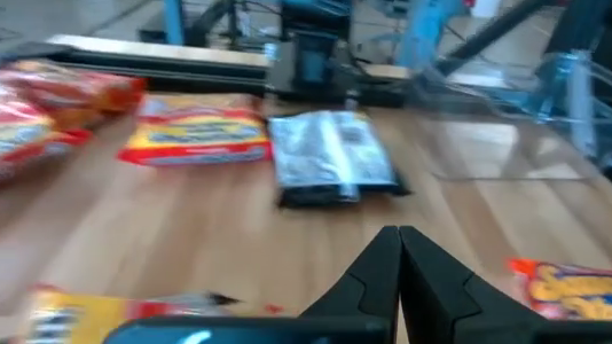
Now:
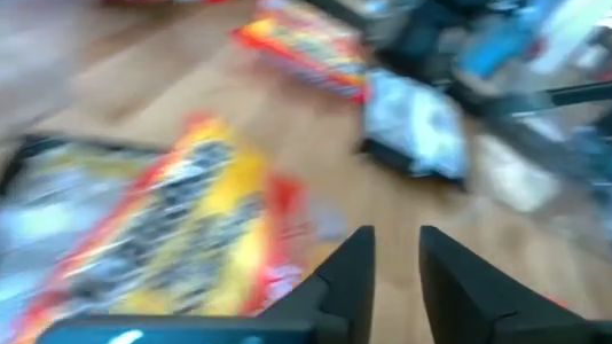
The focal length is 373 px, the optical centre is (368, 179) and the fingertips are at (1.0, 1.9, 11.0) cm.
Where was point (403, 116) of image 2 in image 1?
[314, 150]
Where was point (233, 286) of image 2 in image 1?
out of view
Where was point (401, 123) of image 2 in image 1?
[312, 157]
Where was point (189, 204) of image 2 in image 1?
out of view
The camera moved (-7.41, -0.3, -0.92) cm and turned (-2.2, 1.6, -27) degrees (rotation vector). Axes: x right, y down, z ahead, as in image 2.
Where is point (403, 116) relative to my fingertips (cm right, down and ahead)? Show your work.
Same point in image 1: (314, 150)
Lens distortion: small
Corrected for the turn = (314, 150) rotated by (2.2, -1.6, 27) degrees = (326, 112)
Shift in x = 326 - 403 = -77 px
Pixels from centre = 326 - 368 = -42 px
Depth = (focal length * move right - pixels from centre * move ahead) / shift = (373 * (-7.41) - (-42) * (-0.92)) / (-77) = (-2763.93 - 38.64) / (-77) = -2802.57 / (-77) = 36.4 cm
Right of the camera = (x - centre x) * depth / focal length = (403 - 368) * 36.4 / 373 = 3.4 cm
Down from the camera = (y - centre y) * depth / focal length = (116 - 179) * 36.4 / 373 = -6.1 cm
From the fingertips = (right, down, depth) - fingertips = (3.4, -6.1, 36.4) - (1.0, 1.9, 11.0) = (2.4, -8.0, 25.4) cm
Would the fingertips close on that exact spot? no
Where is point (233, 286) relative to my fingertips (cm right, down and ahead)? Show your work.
Same point in image 1: out of view, so can't triangulate
Estimated depth ≈ 12.4 cm
Right of the camera = (x - centre x) * depth / focal length = (233 - 368) * 12.4 / 373 = -4.5 cm
Down from the camera = (y - centre y) * depth / focal length = (286 - 179) * 12.4 / 373 = 3.6 cm
From the fingertips = (right, down, depth) - fingertips = (-4.5, 3.6, 12.4) - (1.0, 1.9, 11.0) = (-5.5, 1.7, 1.4) cm
Would the fingertips close on that exact spot? no
